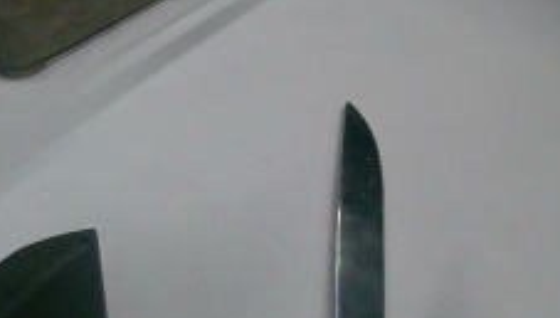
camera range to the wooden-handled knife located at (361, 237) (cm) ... 16.2
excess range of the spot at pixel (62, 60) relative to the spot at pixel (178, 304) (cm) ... 6.9
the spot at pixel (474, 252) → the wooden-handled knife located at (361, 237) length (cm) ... 3.8
